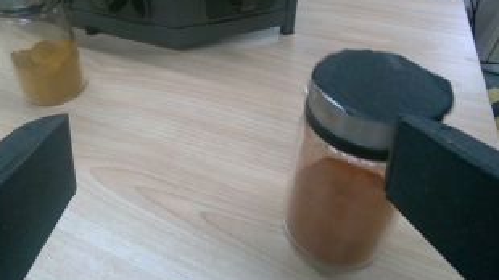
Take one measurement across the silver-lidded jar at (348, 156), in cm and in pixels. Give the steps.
Physical size ≈ 12.5 cm
Endpoints: (303, 251), (398, 55)
Size in the image = √((398 − 303)² + (251 − 55)²) = 218 px
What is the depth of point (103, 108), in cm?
34.7
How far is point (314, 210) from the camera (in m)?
0.191
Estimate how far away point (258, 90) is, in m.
0.362
